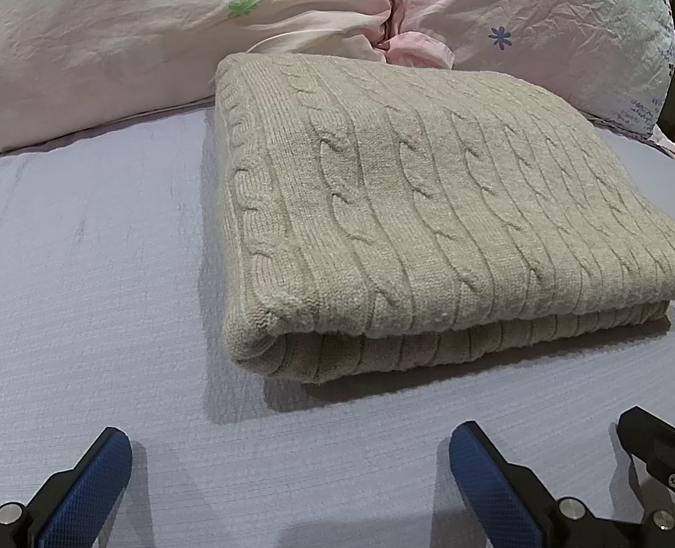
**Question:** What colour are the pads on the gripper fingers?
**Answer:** The gripper pads are dark blue.

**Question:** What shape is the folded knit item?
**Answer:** Roughly rectangular

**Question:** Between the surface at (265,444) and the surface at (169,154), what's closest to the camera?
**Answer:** The surface at (265,444).

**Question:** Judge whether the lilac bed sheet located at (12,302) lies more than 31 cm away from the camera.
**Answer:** No.

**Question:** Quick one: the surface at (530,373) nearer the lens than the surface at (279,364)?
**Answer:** No.

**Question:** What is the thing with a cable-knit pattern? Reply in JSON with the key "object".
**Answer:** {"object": "folded knit blanket or garment"}

